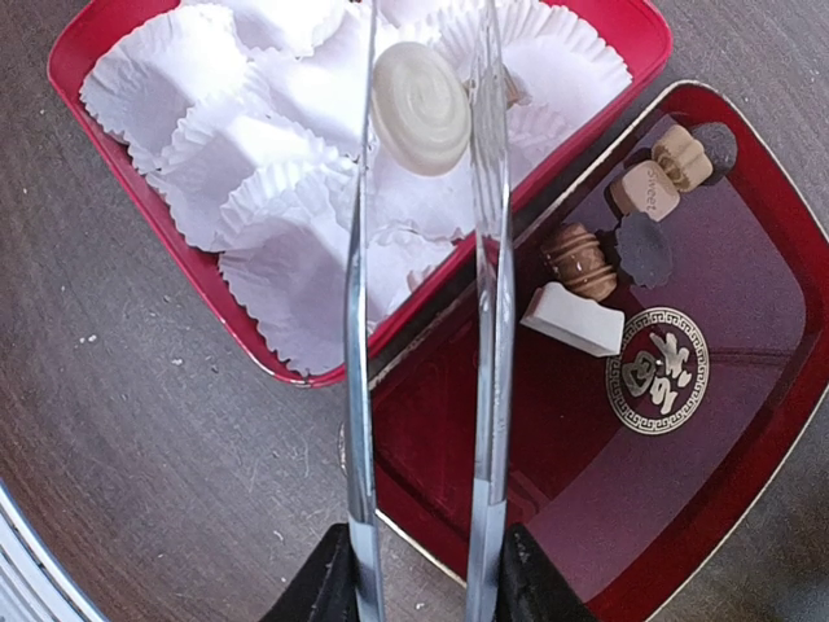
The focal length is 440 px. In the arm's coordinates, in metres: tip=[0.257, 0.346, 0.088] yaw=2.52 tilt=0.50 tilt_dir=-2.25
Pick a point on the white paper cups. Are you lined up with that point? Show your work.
White paper cups: at (169, 71)
Going straight down, the gripper lands at: (421, 464)
Offset right in the picture ≈ -0.114 m
Offset up in the picture ≈ 0.172 m
Picture right, in the arm's axes = (cos(yaw), sin(yaw)) = (cos(2.52), sin(2.52)) = (-0.813, 0.582)
Picture up, in the arm's axes = (-sin(yaw), cos(yaw)) = (-0.582, -0.813)
Move = offset right × picture right + offset up × picture up = -0.114 × (-0.813, 0.582) + 0.172 × (-0.582, -0.813) = (-0.007, -0.206) m
New position = tip + move = (0.257, 0.346) + (-0.007, -0.206) = (0.250, 0.140) m
Length of the move = √((-0.007)² + (-0.206)²) = 0.206 m
Lined up (within 0.02 m)? 0.206 ≥ 0.02, so no
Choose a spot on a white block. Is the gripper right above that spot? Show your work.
White block: at (566, 318)
Going straight down, the gripper lands at: (421, 464)
Offset right in the picture ≈ 0.051 m
Offset up in the picture ≈ 0.055 m
Picture right, in the arm's axes = (cos(yaw), sin(yaw)) = (cos(2.52), sin(2.52)) = (-0.813, 0.582)
Picture up, in the arm's axes = (-sin(yaw), cos(yaw)) = (-0.582, -0.813)
Move = offset right × picture right + offset up × picture up = 0.051 × (-0.813, 0.582) + 0.055 × (-0.582, -0.813) = (-0.073, -0.015) m
New position = tip + move = (0.257, 0.346) + (-0.073, -0.015) = (0.184, 0.331) m
Length of the move = √((-0.073)² + (-0.015)²) = 0.075 m
Lined up (within 0.02 m)? 0.075 ≥ 0.02, so no
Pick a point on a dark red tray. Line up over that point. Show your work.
Dark red tray: at (570, 441)
Going straight down, the gripper lands at: (421, 464)
Offset right in the picture ≈ 0.062 m
Offset up in the picture ≈ 0.006 m
Picture right, in the arm's axes = (cos(yaw), sin(yaw)) = (cos(2.52), sin(2.52)) = (-0.813, 0.582)
Picture up, in the arm's axes = (-sin(yaw), cos(yaw)) = (-0.582, -0.813)
Move = offset right × picture right + offset up × picture up = 0.062 × (-0.813, 0.582) + 0.006 × (-0.582, -0.813) = (-0.054, 0.031) m
New position = tip + move = (0.257, 0.346) + (-0.054, 0.031) = (0.203, 0.377) m
Length of the move = √((-0.054)² + 0.031²) = 0.062 m
Already lined up (within 0.02 m)? 0.062 ≥ 0.02, so no
